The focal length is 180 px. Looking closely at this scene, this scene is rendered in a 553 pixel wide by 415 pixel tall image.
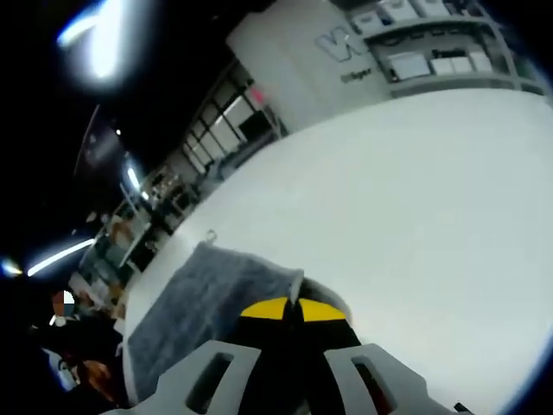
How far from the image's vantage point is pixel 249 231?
30.1 cm

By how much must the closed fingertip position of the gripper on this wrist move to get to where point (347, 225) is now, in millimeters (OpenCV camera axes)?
(52, -45, 56)

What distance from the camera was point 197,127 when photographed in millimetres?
4602

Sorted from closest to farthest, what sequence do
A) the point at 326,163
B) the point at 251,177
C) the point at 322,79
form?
1. the point at 326,163
2. the point at 251,177
3. the point at 322,79

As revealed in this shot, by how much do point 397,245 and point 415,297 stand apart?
0.165 ft

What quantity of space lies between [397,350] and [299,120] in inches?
115.28

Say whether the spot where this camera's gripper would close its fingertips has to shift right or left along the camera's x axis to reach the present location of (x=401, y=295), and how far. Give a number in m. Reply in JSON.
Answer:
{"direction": "right", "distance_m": 0.066}

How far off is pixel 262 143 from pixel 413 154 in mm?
2573

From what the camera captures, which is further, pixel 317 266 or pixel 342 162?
pixel 342 162

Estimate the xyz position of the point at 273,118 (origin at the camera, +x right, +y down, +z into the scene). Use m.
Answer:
(-0.210, -1.495, 2.522)

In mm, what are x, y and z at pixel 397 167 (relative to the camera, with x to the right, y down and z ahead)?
(146, -64, 207)

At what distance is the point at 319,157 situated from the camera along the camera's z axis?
0.392m

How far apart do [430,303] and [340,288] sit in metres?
0.072

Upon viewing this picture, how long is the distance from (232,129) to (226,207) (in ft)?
14.639

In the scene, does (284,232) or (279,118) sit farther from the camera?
(279,118)

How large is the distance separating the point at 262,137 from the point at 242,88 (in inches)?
71.86

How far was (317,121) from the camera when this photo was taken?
8.060ft

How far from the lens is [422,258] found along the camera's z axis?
0.352 ft

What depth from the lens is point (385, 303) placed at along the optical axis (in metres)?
0.101

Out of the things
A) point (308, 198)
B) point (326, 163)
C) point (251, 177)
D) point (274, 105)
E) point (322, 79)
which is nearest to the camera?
point (308, 198)

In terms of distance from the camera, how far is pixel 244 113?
368.3 centimetres

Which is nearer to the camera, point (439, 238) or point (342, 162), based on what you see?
point (439, 238)

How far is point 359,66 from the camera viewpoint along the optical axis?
159.5 centimetres

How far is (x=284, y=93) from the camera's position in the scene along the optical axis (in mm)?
2310

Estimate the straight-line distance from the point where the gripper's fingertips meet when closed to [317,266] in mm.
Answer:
41

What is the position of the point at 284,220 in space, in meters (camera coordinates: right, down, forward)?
(-0.004, 0.008, 0.262)

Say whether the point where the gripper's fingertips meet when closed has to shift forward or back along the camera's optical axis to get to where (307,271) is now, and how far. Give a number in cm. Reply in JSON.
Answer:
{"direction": "forward", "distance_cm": 3.9}
